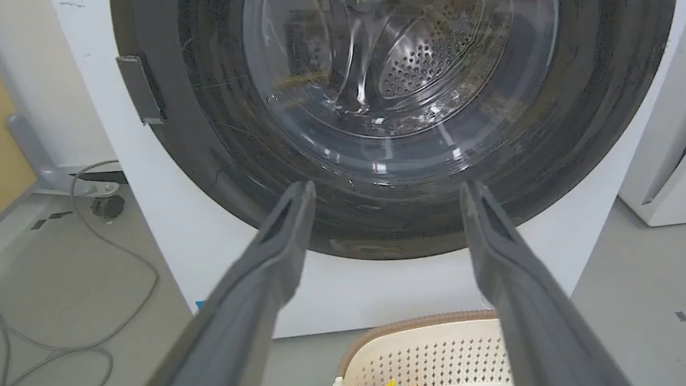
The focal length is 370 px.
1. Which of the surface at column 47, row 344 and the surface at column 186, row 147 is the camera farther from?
the surface at column 47, row 344
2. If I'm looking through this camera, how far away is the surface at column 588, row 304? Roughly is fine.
0.64m
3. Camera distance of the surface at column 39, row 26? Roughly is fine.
0.83m
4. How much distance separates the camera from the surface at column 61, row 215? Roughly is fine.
1.03m
